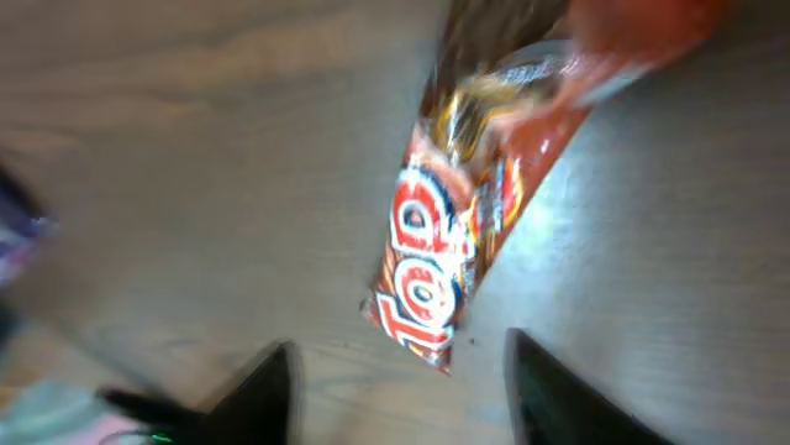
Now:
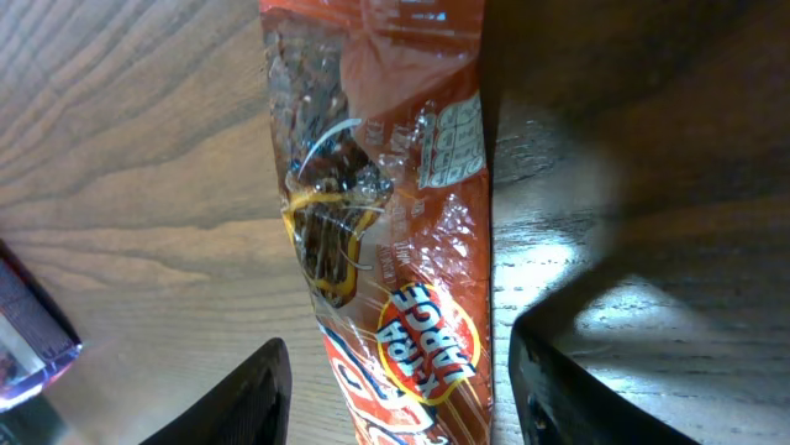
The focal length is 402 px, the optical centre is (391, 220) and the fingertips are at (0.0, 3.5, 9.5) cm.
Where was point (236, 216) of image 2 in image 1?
[250, 27]
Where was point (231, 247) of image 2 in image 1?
[243, 64]
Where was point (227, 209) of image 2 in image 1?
[240, 19]
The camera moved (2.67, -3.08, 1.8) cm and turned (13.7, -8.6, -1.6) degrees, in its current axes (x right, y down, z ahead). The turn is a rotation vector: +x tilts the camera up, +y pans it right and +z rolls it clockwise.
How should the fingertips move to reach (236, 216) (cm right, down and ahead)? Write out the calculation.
Match in image 1: (250, 27)
Lens distortion: small
Without the rotation = (250, 27) rotated by (-13.7, 8.6, 1.6) degrees = (327, 137)
Disparity in x = 327 − 236 = 91 px
Pixels from centre = 327 − 391 = -64 px
Depth = (focal length × move right − pixels from centre × move ahead) ÷ disparity = (402 × 2.67 − (-64) × 1.8) ÷ 91 = (1073.34 − (-115.2)) ÷ 91 = 1188.54 ÷ 91 = 13.1 cm
Right of the camera = (x − centre x) × depth ÷ focal length = (236 − 391) × 13.1 ÷ 402 = -5.1 cm
Down from the camera = (y − centre y) × depth ÷ focal length = (216 − 220) × 13.1 ÷ 402 = -0.1 cm
From the fingertips = (right, down, depth) − fingertips = (-5.1, -0.1, 13.1) − (0.0, 3.5, 9.5) = (-5.1, -3.6, 3.6) cm
Between the fingers? no
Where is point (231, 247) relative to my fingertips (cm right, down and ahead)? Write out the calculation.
Match in image 1: (243, 64)
Lens distortion: small
Without the rotation = (243, 64) rotated by (-13.7, 8.6, 1.6) degrees = (318, 168)
Disparity in x = 318 − 231 = 87 px
Pixels from centre = 318 − 391 = -73 px
Depth = (focal length × move right − pixels from centre × move ahead) ÷ disparity = (402 × 2.67 − (-73) × 1.8) ÷ 87 = (1073.34 − (-131.4)) ÷ 87 = 1204.74 ÷ 87 = 13.8 cm
Right of the camera = (x − centre x) × depth ÷ focal length = (231 − 391) × 13.8 ÷ 402 = -5.5 cm
Down from the camera = (y − centre y) × depth ÷ focal length = (247 − 220) × 13.8 ÷ 402 = 0.9 cm
From the fingertips = (right, down, depth) − fingertips = (-5.5, 0.9, 13.8) − (0.0, 3.5, 9.5) = (-5.5, -2.6, 4.3) cm
Between the fingers? no
